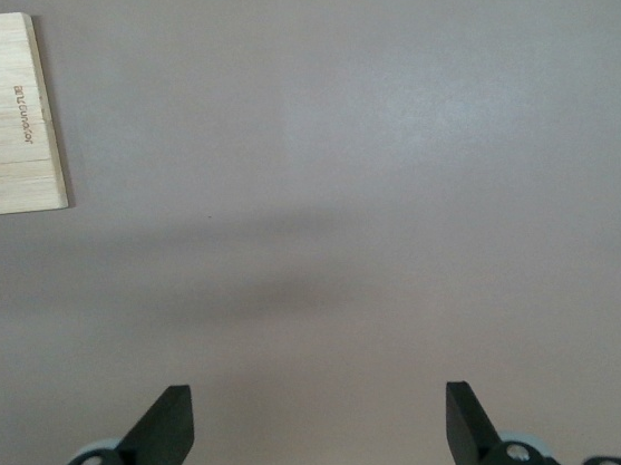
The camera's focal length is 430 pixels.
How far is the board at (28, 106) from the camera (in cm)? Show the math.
Actual size: about 23.5 cm
Edge pixels: (28, 17), (28, 211)
Size in pixels = 211 - 17 = 194 px
Distance from the camera = focal length * actual size / size in pixels = 430 * 23.5 / 194 = 52.1 cm
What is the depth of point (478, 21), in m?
0.519
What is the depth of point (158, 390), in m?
0.612
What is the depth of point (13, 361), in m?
0.608
